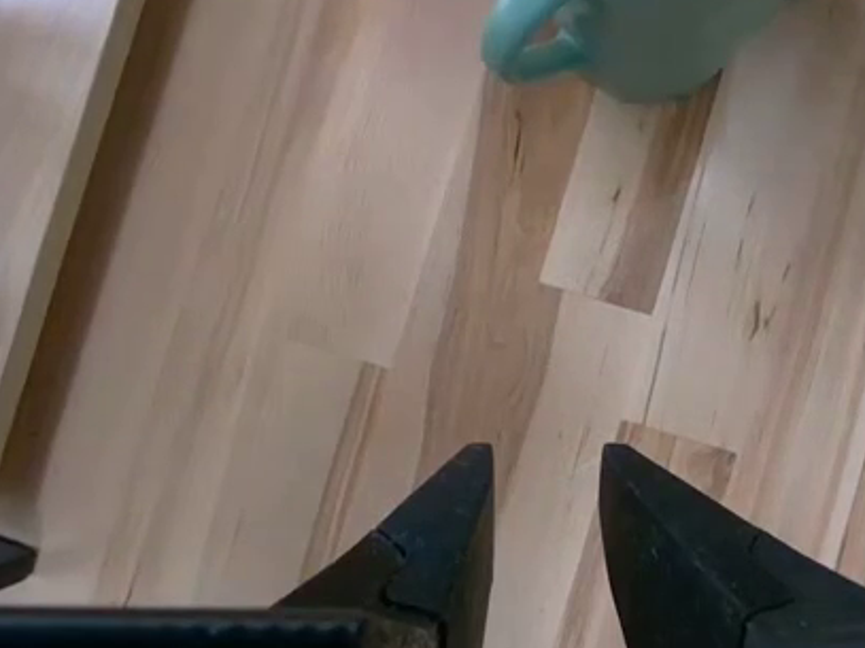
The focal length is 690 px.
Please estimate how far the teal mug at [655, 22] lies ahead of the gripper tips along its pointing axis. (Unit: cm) Roughly 11.8cm.
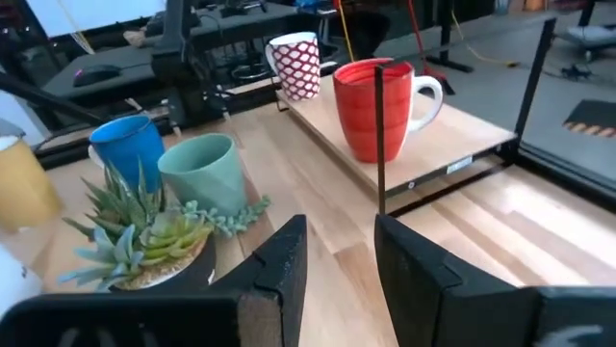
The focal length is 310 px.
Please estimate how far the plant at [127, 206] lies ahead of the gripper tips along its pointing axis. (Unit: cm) Roughly 15.9cm.
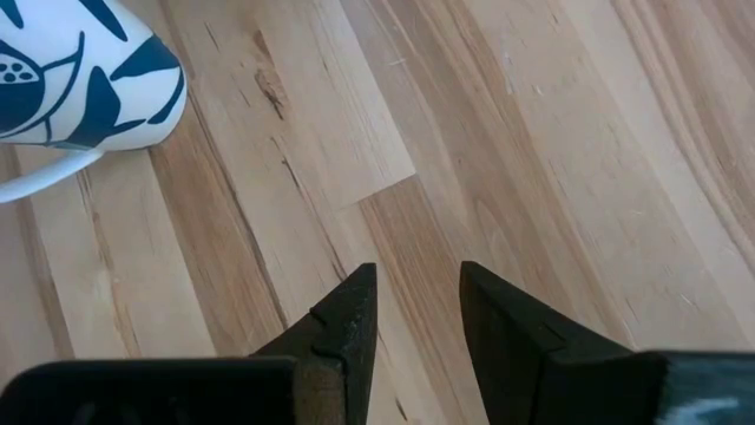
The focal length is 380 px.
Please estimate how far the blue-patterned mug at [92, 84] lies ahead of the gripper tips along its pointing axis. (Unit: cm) Roughly 6.4cm.
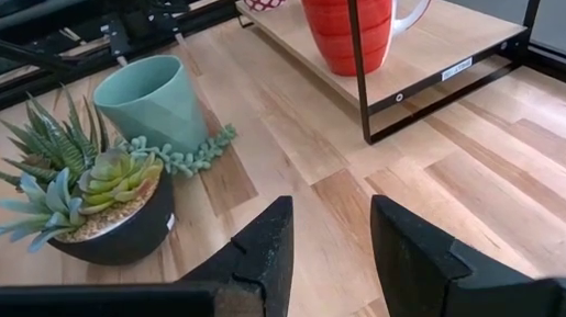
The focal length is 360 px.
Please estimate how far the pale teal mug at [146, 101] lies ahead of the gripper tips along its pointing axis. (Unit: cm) Roughly 21.0cm.
